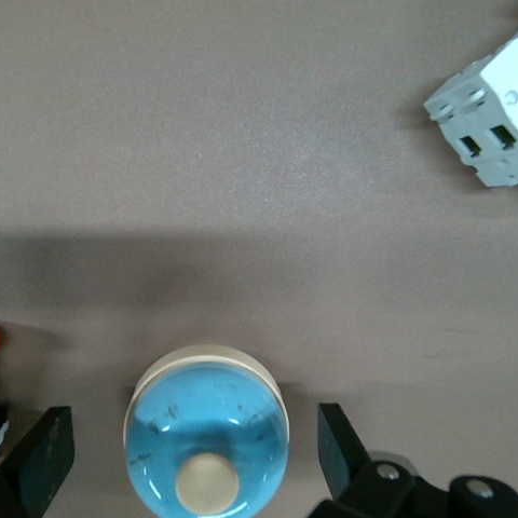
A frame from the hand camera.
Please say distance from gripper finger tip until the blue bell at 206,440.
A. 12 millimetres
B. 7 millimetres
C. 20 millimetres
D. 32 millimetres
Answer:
D
